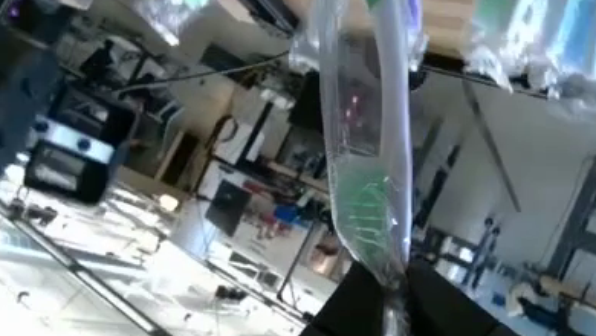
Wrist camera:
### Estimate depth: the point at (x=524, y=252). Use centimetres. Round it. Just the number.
318

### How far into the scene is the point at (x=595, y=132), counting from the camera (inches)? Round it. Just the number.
100

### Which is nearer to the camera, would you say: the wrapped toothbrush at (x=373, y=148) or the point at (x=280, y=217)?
wrapped toothbrush at (x=373, y=148)

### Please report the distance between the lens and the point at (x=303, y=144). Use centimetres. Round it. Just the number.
414

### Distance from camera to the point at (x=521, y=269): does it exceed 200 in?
No.

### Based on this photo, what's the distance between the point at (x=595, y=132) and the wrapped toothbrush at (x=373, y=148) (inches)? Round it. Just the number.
115

